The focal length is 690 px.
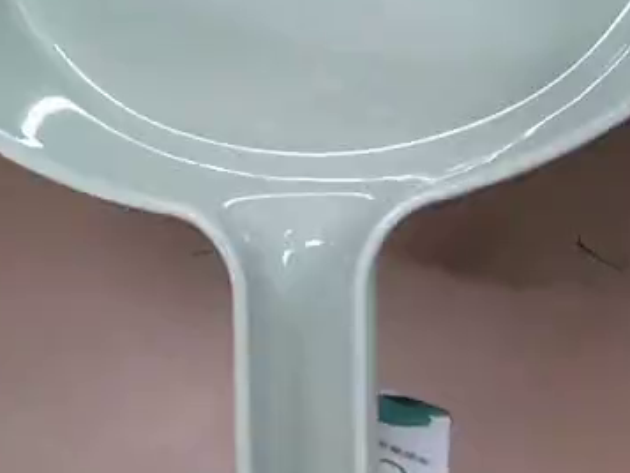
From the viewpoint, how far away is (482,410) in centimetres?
26.7

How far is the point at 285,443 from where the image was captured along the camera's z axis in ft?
0.446

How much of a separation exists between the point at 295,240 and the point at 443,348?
0.141 meters

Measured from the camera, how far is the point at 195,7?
19.3 centimetres

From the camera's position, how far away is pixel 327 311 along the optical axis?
5.47 inches

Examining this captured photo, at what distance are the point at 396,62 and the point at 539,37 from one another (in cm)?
3.7

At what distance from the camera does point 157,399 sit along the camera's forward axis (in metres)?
0.290

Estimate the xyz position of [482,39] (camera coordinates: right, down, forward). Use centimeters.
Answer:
(4.4, -5.1, 18.2)

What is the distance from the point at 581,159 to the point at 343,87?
0.114 m

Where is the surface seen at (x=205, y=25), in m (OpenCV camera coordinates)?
(-0.029, -0.056, 0.192)

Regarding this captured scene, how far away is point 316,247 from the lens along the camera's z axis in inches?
5.65

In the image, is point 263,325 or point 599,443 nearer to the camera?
point 263,325

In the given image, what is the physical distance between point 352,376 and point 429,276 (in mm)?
136

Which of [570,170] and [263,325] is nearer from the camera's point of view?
[263,325]

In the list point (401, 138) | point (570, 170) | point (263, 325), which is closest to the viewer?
point (263, 325)

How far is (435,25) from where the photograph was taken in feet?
0.608

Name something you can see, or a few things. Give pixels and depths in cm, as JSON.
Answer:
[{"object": "scoop", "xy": [320, 18], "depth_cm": 19.0}]

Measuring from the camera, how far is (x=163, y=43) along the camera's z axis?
7.56 inches
